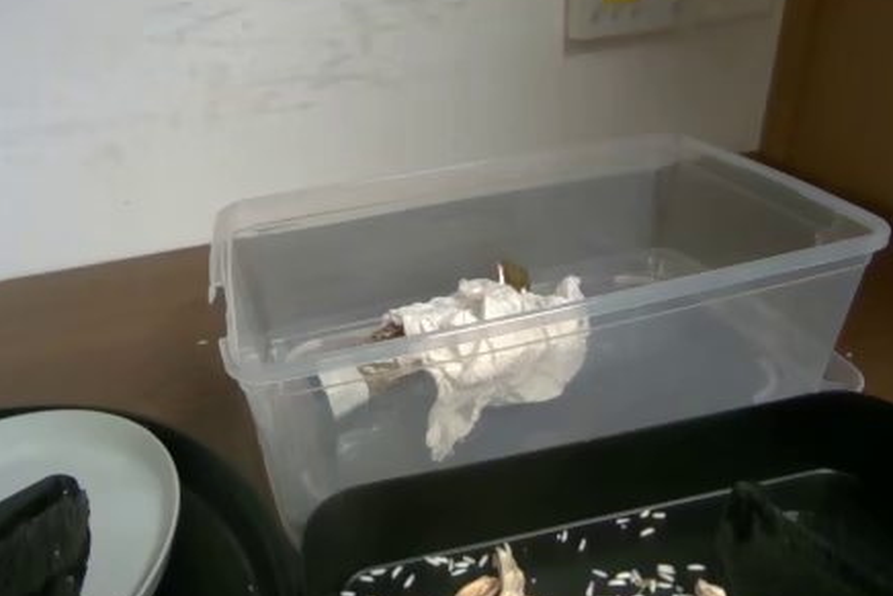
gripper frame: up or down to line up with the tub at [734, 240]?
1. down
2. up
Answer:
1. down
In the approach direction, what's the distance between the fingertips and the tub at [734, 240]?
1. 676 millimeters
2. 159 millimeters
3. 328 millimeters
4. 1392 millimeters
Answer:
3. 328 millimeters
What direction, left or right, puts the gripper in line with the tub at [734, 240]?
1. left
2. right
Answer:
2. right
